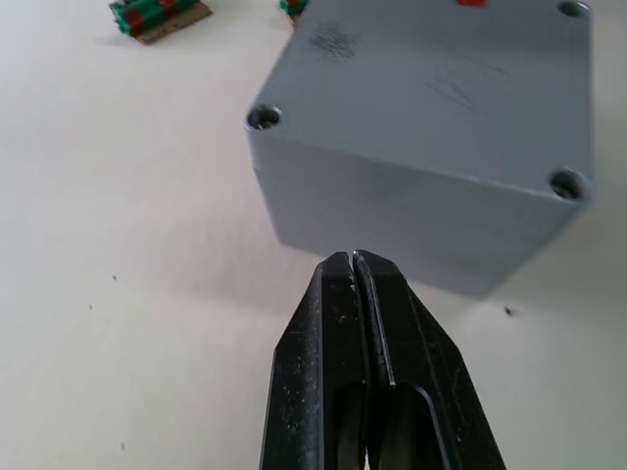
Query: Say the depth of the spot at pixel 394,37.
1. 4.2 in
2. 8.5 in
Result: 1
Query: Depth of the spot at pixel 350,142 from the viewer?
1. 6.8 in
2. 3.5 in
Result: 2
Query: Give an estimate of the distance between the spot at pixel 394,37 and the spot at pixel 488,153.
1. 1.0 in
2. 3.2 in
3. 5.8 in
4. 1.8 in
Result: 4
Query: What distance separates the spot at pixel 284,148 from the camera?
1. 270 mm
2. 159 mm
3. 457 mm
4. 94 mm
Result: 4
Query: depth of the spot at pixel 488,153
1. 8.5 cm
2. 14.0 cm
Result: 1
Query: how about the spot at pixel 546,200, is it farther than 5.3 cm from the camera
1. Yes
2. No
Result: 1
